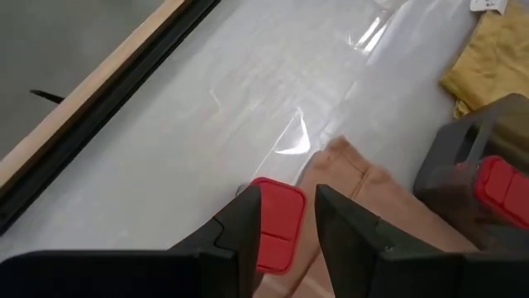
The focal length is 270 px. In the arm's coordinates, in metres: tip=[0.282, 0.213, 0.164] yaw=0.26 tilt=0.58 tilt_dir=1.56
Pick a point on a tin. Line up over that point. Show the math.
Tin: pixel (277, 224)
Where the gripper would land: (247, 205)
Error right in the image ≈ 0.014 m
Error up in the image ≈ -0.016 m
Image right, in the arm's axes = (cos(yaw), sin(yaw)) = (cos(0.26), sin(0.26)) = (0.966, 0.257)
Image up, in the arm's axes = (-sin(yaw), cos(yaw)) = (-0.257, 0.966)
Move = error right · image right + error up · image up = 0.014 · (0.966, 0.257) + (-0.016) · (-0.257, 0.966) = (0.018, -0.012) m
Goal = tip + move = (0.282, 0.213) + (0.018, -0.012) = (0.300, 0.201) m
Length of the move = √(0.018² + (-0.012)²) = 0.022 m
Lined up already (within 0.02 m)? 0.022 ≥ 0.02, so no
